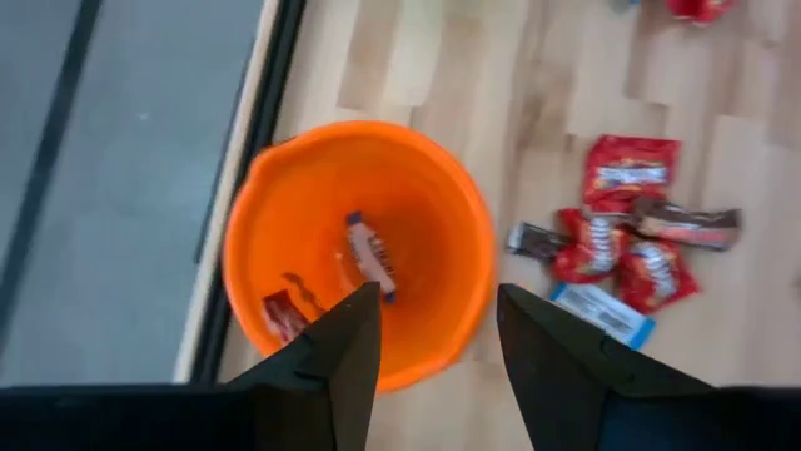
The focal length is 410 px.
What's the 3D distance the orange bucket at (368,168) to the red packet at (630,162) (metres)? 0.239 metres.
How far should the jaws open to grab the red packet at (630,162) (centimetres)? 7.6 centimetres.
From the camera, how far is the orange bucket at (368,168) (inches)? 11.8 inches.
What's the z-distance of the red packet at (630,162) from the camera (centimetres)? 36.3 centimetres.
